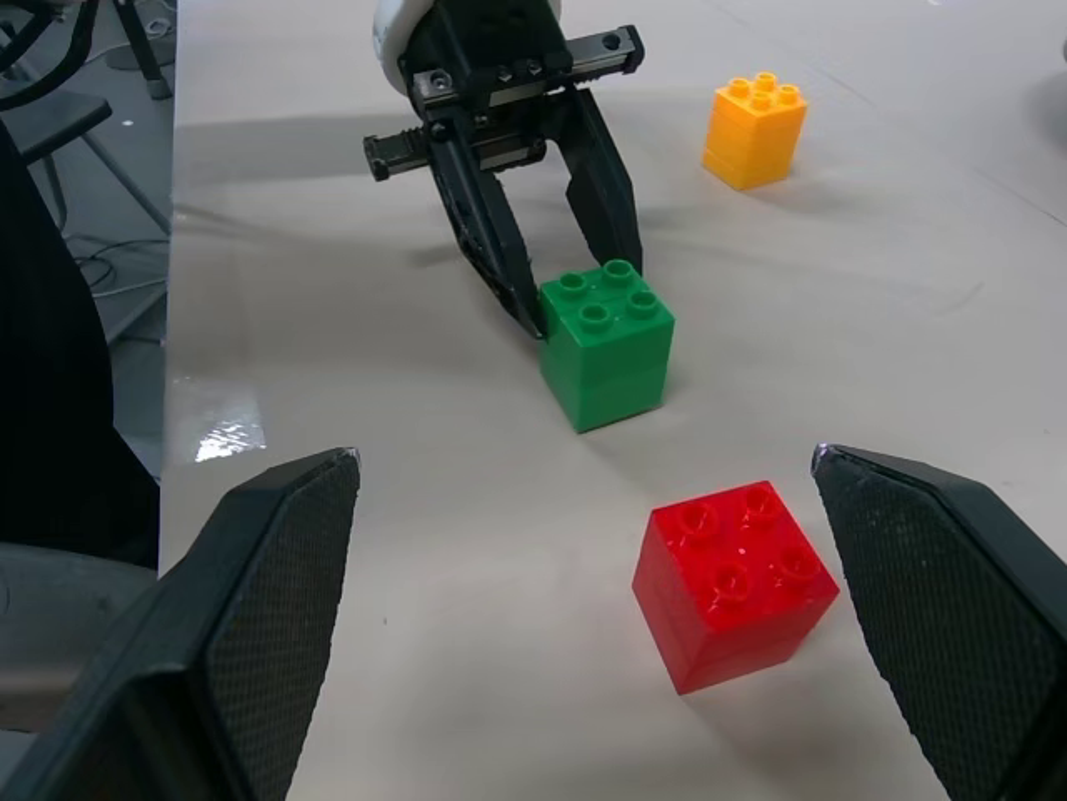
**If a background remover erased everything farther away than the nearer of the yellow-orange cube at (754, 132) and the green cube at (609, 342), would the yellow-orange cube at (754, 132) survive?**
no

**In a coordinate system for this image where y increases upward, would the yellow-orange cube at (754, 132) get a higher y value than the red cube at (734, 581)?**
yes

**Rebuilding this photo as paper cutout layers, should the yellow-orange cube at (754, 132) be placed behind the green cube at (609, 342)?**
yes

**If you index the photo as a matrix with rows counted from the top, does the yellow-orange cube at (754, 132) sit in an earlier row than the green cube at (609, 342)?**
yes

